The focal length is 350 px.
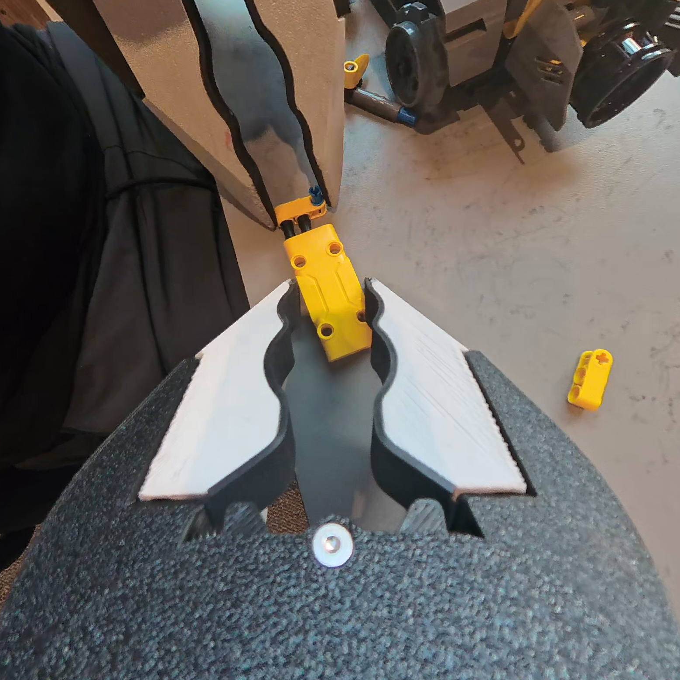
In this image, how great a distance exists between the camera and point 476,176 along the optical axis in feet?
0.525

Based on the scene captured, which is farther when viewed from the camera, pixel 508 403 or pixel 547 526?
pixel 508 403

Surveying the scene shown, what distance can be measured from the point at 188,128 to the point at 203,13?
0.406 feet

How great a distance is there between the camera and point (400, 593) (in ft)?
0.161

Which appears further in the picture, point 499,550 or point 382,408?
point 382,408

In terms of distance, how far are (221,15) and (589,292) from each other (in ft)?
0.767

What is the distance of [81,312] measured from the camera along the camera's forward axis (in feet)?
0.815

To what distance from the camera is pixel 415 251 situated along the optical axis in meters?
0.156

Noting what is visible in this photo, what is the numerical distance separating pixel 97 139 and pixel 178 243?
104 mm

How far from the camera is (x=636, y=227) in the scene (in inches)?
6.02

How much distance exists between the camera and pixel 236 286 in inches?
11.05

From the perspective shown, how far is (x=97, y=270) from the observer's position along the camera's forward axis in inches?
9.96

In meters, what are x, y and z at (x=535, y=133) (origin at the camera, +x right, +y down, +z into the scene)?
(0.093, -0.099, 0.162)

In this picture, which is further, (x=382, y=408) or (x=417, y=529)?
(x=382, y=408)

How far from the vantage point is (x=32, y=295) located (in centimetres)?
22.6

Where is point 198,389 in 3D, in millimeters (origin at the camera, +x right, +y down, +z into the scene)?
(-34, 11, 84)

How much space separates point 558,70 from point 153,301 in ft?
0.883

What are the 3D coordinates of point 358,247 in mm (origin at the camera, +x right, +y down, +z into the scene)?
(8, -43, 157)

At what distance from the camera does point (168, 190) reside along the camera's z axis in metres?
0.280

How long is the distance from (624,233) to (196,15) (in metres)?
0.186

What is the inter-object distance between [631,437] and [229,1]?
28.6cm
